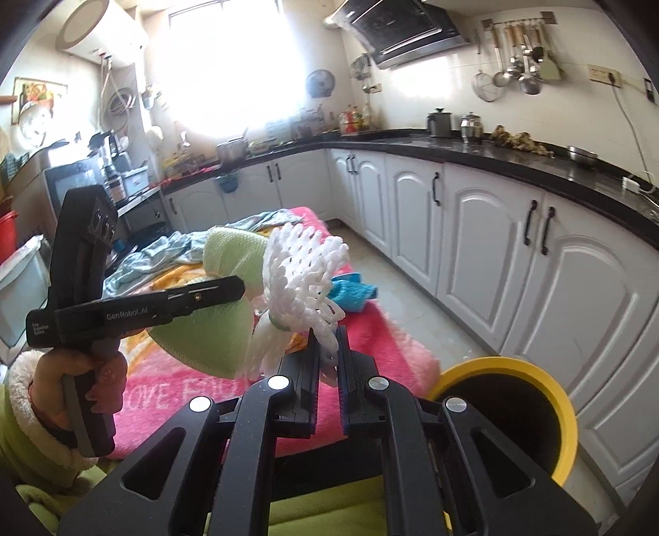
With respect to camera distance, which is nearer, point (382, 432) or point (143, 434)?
point (382, 432)

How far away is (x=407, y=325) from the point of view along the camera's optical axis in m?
1.091

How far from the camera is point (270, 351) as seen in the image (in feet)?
0.495

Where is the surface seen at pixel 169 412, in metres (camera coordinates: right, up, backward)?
(-0.223, -0.199, -0.263)

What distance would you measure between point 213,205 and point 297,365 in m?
1.856

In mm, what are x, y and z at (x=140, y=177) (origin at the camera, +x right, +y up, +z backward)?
(-1229, 614, -1238)

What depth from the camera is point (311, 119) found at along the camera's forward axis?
80.16 inches

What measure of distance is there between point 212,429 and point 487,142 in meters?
1.270

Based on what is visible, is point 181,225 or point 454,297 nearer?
point 454,297

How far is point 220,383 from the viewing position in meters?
0.312

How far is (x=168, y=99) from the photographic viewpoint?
5.017 ft

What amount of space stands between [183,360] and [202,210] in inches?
70.12

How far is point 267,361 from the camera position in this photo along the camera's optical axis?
151 mm

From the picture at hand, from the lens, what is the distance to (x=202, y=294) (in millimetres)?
157

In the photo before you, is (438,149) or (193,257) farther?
(438,149)

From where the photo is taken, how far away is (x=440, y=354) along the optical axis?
0.913m

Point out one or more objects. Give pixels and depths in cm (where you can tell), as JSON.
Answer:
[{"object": "pink blanket", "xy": [371, 330], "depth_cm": 35.3}, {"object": "yellow bin", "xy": [564, 412]}]

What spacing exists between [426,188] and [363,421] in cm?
96.4
